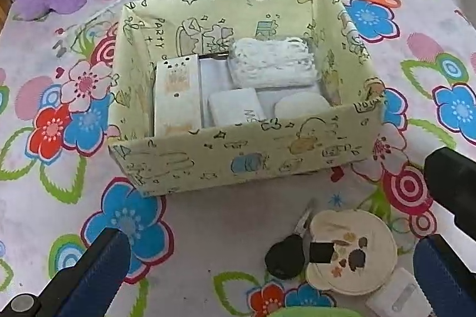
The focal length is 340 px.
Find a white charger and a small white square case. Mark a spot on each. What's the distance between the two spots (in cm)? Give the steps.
White charger: pixel (236, 107), depth: about 29.8 cm
Small white square case: pixel (400, 308), depth: about 22.3 cm
Offset in the image plane: about 20.4 cm
Depth offset = 29.8 - 22.3 = 7.5 cm
Total distance = sqrt(offset in the image plane^2 + depth offset^2) = sqrt(20.4^2 + 7.5^2) = 21.7 cm
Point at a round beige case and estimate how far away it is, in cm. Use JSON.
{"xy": [350, 260], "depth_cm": 25.8}
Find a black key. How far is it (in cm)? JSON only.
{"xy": [286, 257], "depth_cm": 26.4}
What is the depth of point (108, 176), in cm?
29.6
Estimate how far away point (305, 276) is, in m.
0.254
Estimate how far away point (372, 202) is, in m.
0.293
